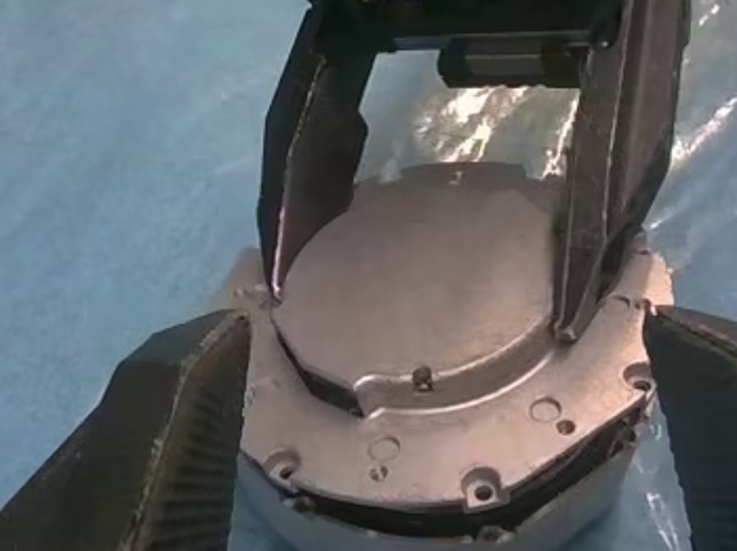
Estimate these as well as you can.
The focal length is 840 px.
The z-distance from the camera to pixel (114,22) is 0.331 m.
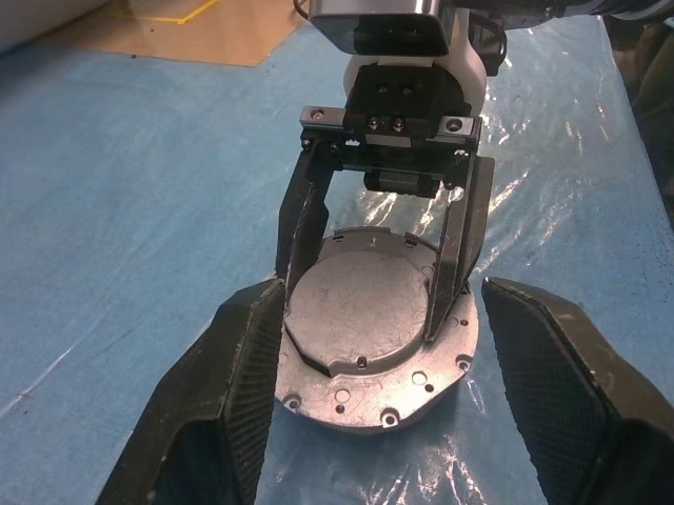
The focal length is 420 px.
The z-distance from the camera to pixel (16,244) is 0.272 m.
